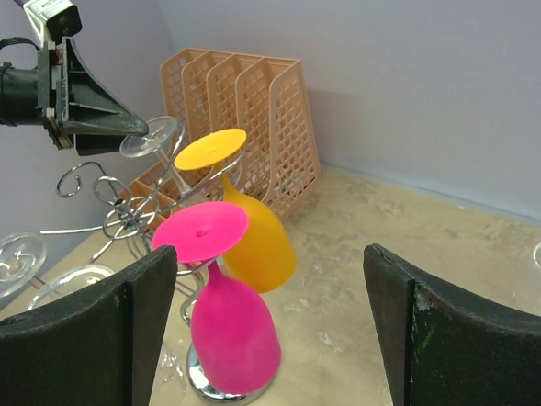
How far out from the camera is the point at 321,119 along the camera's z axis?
0.790 m

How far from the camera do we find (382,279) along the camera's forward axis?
125 millimetres

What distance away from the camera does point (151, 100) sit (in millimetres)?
930

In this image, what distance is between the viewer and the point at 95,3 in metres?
0.768

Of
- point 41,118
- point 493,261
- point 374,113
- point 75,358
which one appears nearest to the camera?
point 75,358

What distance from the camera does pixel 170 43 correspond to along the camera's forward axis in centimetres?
92.3

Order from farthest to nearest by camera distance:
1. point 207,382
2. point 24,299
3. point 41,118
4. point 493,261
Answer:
point 24,299 > point 493,261 > point 207,382 > point 41,118

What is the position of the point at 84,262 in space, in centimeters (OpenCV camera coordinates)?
(-41.8, 13.3, 80.2)

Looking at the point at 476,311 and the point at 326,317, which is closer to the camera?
the point at 476,311

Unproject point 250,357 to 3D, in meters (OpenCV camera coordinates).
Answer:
(-0.018, 0.137, 0.315)

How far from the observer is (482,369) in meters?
0.065

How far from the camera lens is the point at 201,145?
37.0 cm

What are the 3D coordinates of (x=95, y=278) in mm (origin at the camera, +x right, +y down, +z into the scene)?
(-133, 58, 272)

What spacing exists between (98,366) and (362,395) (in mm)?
477

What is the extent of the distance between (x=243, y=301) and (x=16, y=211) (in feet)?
2.273

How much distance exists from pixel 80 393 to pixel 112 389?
0.62 inches

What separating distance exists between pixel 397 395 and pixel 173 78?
81.5 centimetres

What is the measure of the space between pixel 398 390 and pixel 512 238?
59.9 cm

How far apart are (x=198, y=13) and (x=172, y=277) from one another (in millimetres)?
814

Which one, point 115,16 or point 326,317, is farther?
point 115,16

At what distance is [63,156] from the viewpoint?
80.5 centimetres

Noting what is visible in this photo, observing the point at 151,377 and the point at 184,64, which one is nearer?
the point at 151,377

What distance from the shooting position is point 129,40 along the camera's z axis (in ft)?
2.773
